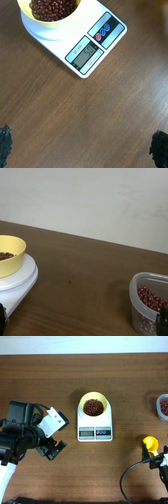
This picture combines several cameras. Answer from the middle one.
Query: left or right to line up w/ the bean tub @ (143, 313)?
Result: Right.
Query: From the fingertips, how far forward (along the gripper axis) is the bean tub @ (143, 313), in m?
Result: 0.109 m.
